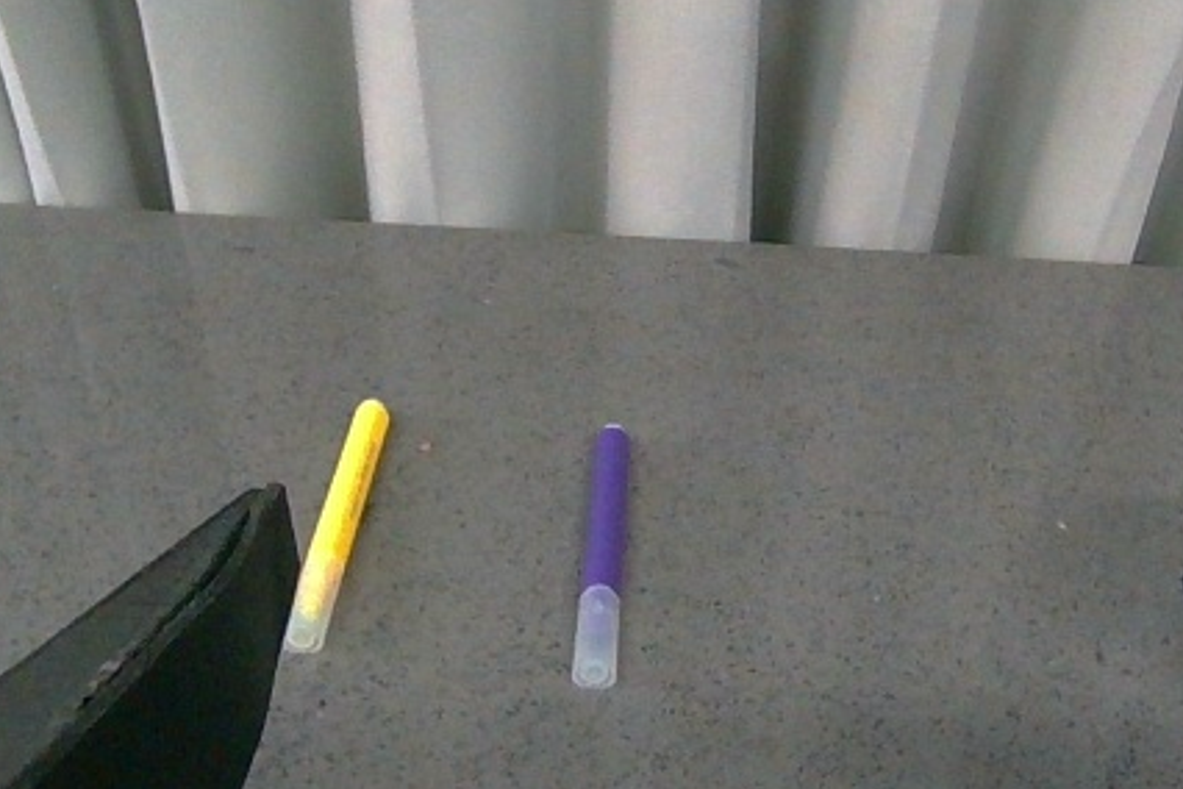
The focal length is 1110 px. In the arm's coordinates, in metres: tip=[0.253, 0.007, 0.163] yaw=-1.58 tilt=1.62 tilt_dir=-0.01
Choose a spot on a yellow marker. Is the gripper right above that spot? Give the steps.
Yellow marker: at (340, 520)
Where the gripper would land: below the picture
Gap right in the picture: about -0.116 m
Gap up in the picture: about 0.266 m
Picture right, in the arm's axes = (cos(yaw), sin(yaw)) = (cos(-1.58), sin(-1.58)) = (-0.009, -1.000)
Picture up, in the arm's axes = (-sin(yaw), cos(yaw)) = (1.000, -0.009)
Move = gap right * picture right + gap up * picture up = -0.116 * (-0.009, -1.000) + 0.266 * (1.000, -0.009) = (0.267, 0.114) m
Goal = tip + move = (0.253, 0.007) + (0.267, 0.114) = (0.520, 0.121) m
Distance to move = sqrt(0.267^2 + 0.114^2) = 0.290 m
Lined up (within 0.02 m)? 0.290 >= 0.02, so no
